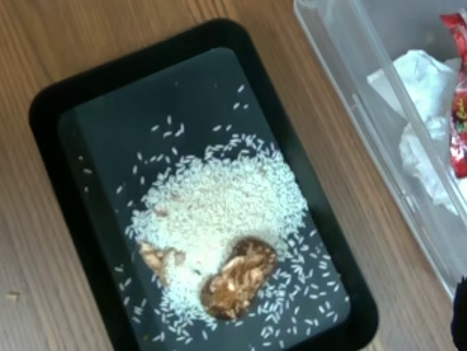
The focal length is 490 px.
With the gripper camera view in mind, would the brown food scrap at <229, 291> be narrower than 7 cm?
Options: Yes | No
Yes

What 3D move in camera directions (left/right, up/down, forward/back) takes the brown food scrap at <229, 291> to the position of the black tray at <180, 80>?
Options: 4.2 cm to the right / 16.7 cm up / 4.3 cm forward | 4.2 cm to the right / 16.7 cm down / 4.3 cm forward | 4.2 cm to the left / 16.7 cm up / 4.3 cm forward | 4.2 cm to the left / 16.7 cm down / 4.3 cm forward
4.2 cm to the left / 16.7 cm up / 4.3 cm forward

